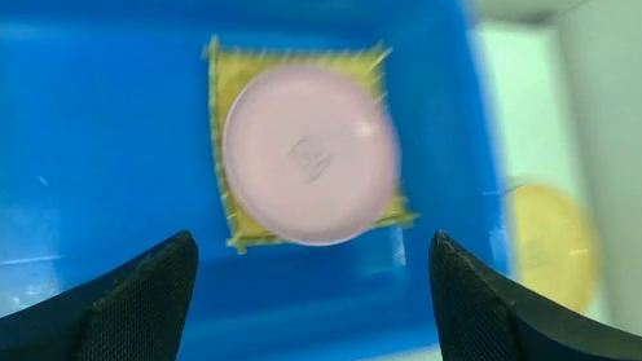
Query: Planning a pinch grasp on the pink plate at (311, 149): how wide is it? I need it in cm. No need to be exact. Format: JSON
Result: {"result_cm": 20}
Query: distance from camera to the pink plate at (311, 149)? I need it in cm. No need to be exact. Format: JSON
Result: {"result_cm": 57}
